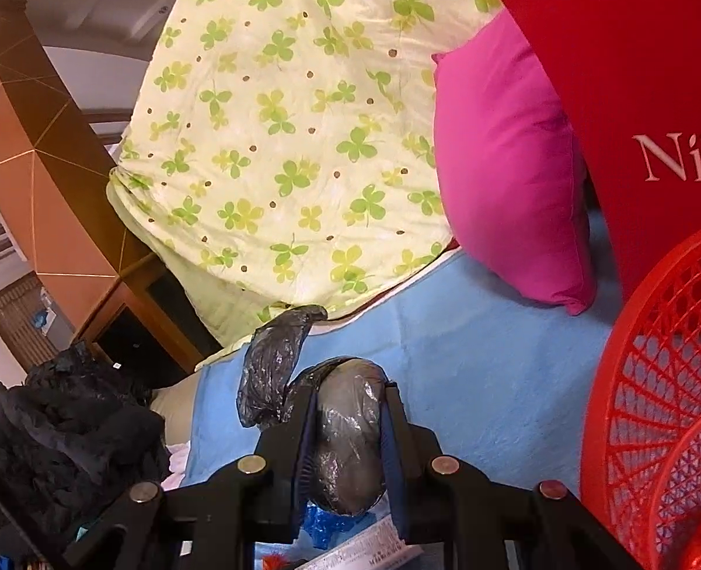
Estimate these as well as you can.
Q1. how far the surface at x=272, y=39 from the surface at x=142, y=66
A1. about 287.6 cm

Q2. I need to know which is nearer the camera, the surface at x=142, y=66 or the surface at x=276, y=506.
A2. the surface at x=276, y=506

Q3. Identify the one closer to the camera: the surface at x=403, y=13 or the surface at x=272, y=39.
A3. the surface at x=403, y=13

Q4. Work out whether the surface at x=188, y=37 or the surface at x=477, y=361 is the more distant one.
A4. the surface at x=188, y=37

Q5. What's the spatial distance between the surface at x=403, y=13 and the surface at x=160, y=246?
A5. about 97.5 cm

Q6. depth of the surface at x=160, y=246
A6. about 105.8 cm

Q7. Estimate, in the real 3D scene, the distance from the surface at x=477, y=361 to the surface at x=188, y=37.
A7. about 119.2 cm

